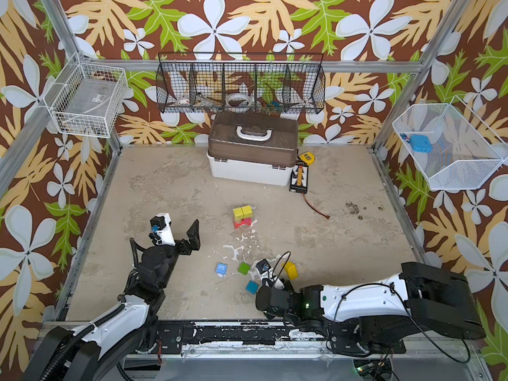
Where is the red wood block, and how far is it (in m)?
(244, 221), 0.949 m
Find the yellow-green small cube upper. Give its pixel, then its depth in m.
(247, 211), 0.919 m
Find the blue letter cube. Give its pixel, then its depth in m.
(221, 267), 0.869 m
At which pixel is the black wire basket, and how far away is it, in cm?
(193, 82), 98.3 cm
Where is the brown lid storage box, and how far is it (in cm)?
(258, 148), 93.5 cm
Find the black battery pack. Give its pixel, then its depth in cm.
(298, 176), 109.8 cm
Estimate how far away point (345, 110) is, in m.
1.127
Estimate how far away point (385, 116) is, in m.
1.149
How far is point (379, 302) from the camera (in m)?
0.483
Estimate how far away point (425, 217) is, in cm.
95.6
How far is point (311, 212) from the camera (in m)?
1.018
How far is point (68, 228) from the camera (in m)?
0.905
